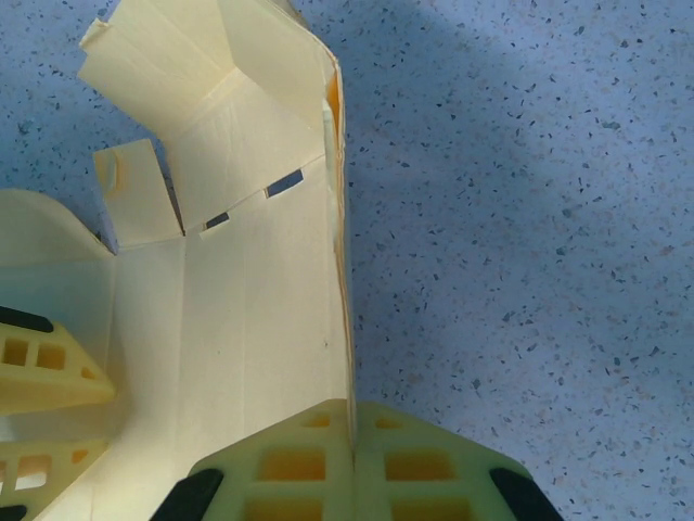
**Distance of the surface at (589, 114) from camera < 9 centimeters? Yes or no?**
No.

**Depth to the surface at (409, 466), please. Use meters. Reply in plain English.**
The distance between the lens and the surface at (409, 466) is 0.073 meters.

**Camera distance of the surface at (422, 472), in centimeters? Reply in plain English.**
Looking through the camera, the surface at (422, 472) is about 7.3 centimeters away.

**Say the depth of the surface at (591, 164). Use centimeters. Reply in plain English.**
The z-distance from the camera to the surface at (591, 164) is 18.6 centimeters.

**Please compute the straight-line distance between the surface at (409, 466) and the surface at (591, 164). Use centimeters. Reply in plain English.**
The estimated distance from the surface at (591, 164) to the surface at (409, 466) is 16.8 centimeters.

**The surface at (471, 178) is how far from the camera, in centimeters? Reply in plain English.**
From where the picture was taken, the surface at (471, 178) is about 19.0 centimeters away.

